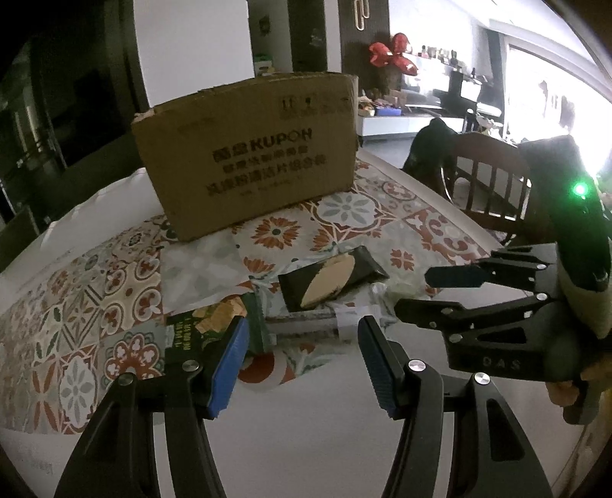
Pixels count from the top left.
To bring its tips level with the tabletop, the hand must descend 4 cm.
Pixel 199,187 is 6 cm above the tabletop.
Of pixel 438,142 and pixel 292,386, pixel 292,386 is lower.
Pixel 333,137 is 8 cm above the tabletop.
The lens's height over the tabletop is 16 cm.
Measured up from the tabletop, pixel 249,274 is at 0 cm.
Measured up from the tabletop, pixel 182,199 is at 6 cm.
